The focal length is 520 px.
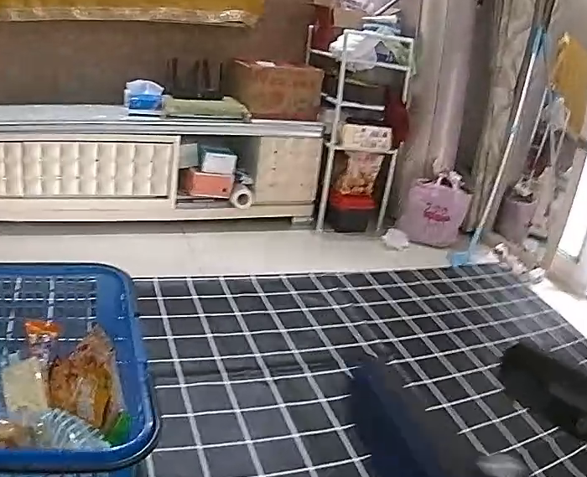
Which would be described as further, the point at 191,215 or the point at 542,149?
the point at 542,149

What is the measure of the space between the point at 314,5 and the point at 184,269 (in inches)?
48.72

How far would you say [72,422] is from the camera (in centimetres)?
36.3

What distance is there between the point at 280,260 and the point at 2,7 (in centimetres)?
136.7

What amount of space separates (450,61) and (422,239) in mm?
729

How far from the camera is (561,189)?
2.591 m

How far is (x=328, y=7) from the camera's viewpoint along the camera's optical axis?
6.380 feet

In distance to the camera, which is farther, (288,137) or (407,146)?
(407,146)

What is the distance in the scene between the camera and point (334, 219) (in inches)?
80.89

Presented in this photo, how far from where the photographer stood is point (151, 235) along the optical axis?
5.809ft

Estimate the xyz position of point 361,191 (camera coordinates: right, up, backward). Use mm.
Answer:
(279, 184, -2061)

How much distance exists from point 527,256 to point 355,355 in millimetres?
1724

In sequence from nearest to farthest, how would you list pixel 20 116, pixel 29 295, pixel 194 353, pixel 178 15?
pixel 29 295 < pixel 194 353 < pixel 20 116 < pixel 178 15

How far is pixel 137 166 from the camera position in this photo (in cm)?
171.5

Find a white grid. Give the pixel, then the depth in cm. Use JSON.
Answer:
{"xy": [270, 407], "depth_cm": 52.1}

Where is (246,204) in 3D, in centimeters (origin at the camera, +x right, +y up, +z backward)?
(-17.5, 12.6, -193.8)

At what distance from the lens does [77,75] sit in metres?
1.781

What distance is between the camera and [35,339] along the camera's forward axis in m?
0.449

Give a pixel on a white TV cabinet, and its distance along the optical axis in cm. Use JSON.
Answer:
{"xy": [94, 172], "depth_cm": 165.9}
